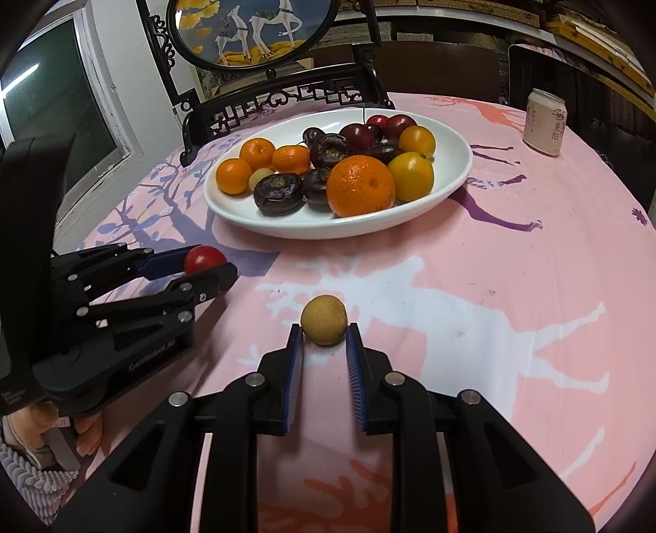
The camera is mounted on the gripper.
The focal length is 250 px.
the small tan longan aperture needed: 2.4 centimeters
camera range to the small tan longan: 12.0 centimeters
